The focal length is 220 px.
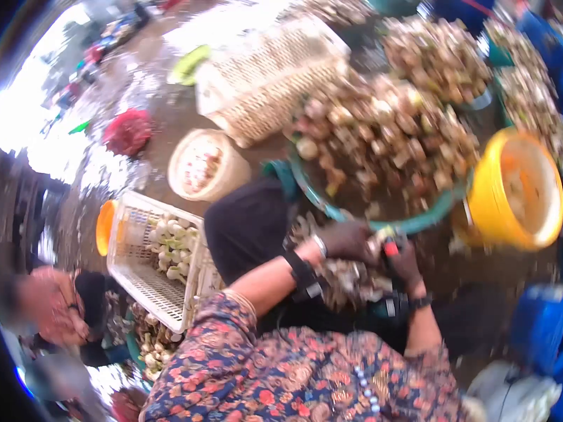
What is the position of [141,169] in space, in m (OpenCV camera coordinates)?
(-0.989, -0.290, 1.273)

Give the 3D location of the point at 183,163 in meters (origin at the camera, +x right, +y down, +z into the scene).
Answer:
(-0.385, -0.183, 0.766)

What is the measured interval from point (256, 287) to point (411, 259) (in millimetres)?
286

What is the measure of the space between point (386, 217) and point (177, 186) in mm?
694

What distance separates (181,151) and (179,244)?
15.99 inches

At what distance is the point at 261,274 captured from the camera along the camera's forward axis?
0.33 metres

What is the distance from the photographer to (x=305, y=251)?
362 mm

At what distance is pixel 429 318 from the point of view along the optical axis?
297 millimetres

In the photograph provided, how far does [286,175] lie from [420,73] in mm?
585

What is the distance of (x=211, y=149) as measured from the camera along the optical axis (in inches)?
33.67

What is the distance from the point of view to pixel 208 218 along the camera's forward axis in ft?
1.43

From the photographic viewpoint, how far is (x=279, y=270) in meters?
0.34

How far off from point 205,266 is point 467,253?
87.3 cm

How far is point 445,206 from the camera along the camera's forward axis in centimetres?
50.0

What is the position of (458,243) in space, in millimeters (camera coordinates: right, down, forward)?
(591, 111, 547)

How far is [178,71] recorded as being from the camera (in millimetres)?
1100

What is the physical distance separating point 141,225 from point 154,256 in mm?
203

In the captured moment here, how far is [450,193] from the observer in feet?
1.62
